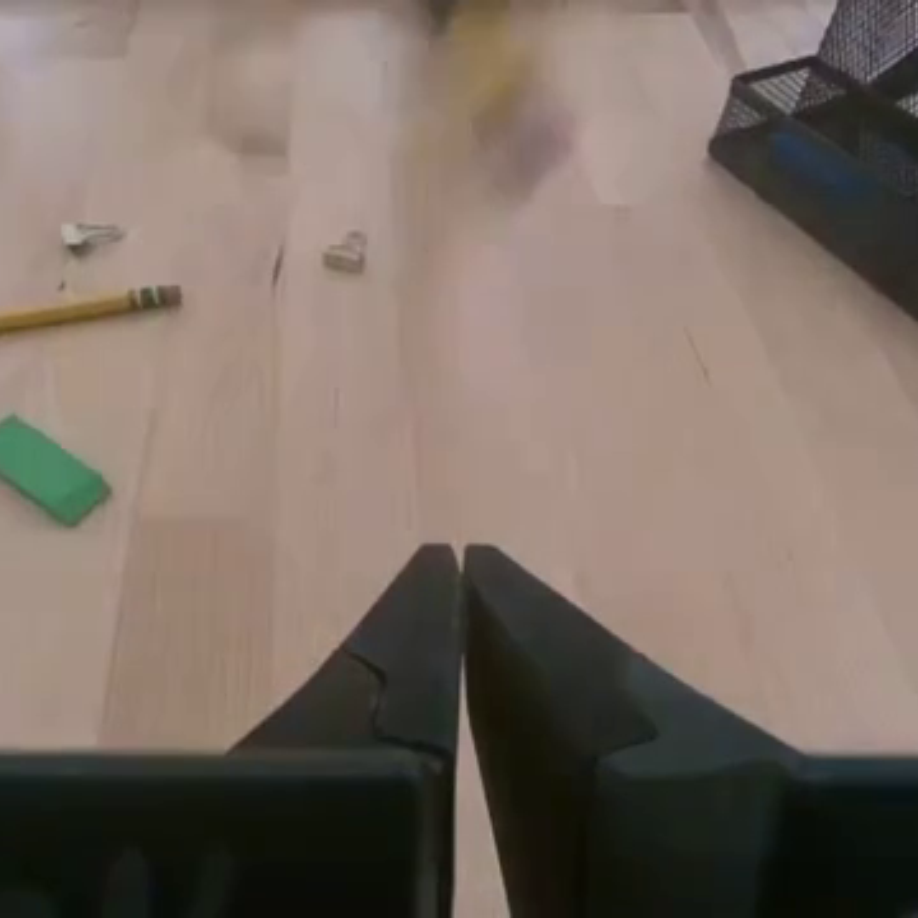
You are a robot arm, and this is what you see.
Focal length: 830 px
Input: To open up space between the gripper and the yellow pencil at pixel x=151, y=297, which way should the gripper move sideways?
Output: right
Input: In this wrist photo, which way must the green block at pixel x=26, y=460 be shifted sideways to sit at the horizontal centre?
Output: right
Input: Where is the yellow pencil at pixel x=151, y=297 vertically in the frame compared to the green block at pixel x=26, y=460, up or down?
Output: up
